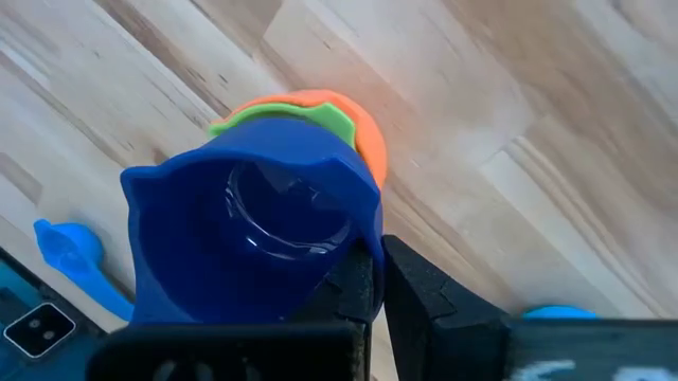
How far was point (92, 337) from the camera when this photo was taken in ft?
1.23

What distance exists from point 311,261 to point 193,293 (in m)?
0.05

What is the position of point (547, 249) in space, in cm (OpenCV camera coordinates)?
(11.5, 3.3, 19.6)

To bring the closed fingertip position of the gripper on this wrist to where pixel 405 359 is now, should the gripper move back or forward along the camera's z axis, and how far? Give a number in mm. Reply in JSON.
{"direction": "back", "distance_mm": 34}

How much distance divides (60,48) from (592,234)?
35.7cm

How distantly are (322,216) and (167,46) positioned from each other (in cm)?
16.0

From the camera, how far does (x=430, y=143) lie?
0.623 feet

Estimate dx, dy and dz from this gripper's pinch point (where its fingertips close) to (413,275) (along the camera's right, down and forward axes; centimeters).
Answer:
(0.4, 0.0, -3.3)

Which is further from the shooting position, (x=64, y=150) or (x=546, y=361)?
(x=64, y=150)

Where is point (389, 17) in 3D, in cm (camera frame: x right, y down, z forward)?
(2.1, -8.6, 17.0)

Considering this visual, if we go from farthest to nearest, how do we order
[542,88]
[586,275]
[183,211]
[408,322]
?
[586,275] > [542,88] > [183,211] > [408,322]

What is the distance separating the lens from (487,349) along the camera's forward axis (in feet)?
0.13

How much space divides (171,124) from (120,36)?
61mm

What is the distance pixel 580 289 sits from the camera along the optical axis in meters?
0.20

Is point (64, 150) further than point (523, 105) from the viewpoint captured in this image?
Yes

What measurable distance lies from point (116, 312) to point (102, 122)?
0.618ft

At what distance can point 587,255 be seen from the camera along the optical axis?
0.626 ft

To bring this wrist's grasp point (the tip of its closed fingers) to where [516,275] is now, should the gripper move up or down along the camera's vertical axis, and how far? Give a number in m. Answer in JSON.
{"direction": "down", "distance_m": 0.033}

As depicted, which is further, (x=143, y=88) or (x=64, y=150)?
(x=64, y=150)

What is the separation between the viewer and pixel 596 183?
174 millimetres

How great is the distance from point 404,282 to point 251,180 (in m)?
0.08

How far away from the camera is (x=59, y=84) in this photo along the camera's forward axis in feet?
0.82

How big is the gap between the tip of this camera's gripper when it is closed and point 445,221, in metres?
0.11

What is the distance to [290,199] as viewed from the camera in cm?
13.8

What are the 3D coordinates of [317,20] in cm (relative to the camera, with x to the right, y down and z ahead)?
(-1.5, -9.0, 18.0)

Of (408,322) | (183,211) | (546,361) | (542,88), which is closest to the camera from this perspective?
(546,361)

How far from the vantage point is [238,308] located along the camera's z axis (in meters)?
0.12
